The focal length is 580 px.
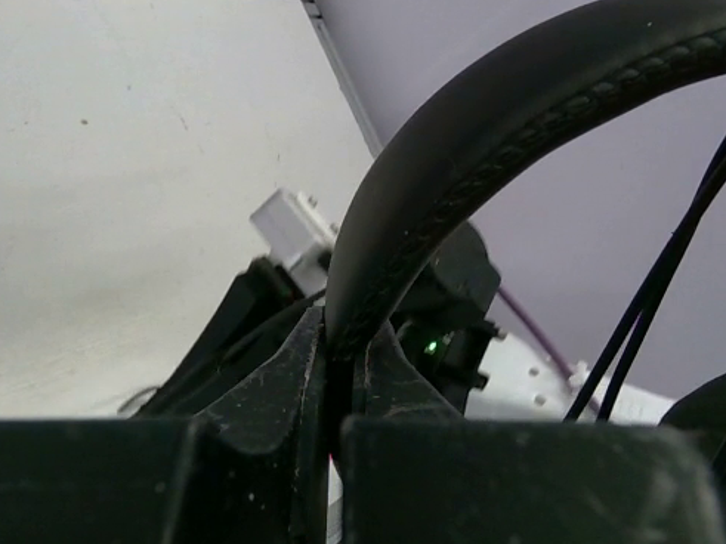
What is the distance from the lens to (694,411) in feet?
0.59

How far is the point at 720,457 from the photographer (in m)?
0.17

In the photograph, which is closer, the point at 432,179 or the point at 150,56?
the point at 432,179

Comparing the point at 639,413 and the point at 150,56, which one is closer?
the point at 639,413

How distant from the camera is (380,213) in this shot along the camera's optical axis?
0.10 metres

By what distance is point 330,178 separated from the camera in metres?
0.80

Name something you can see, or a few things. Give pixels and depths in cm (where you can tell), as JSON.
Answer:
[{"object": "green light", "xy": [431, 346], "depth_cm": 39.9}, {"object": "purple cable", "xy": [533, 328]}, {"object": "white block", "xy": [293, 226], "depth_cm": 29.8}, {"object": "white desk", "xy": [87, 164], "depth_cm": 59.9}]

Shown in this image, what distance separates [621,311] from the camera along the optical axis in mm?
743

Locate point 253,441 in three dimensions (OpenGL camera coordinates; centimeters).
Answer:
(-1.3, -2.0, -6.9)

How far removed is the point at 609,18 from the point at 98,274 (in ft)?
1.86

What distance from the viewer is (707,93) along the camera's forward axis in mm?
612

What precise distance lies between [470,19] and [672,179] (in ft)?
1.11

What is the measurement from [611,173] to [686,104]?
114 mm

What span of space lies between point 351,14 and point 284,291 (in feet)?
2.37

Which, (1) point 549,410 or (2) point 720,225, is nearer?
(1) point 549,410

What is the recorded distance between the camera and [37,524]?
0.03 metres

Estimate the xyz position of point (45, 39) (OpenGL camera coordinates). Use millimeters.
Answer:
(-339, 249, -613)

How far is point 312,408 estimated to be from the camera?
0.295 ft
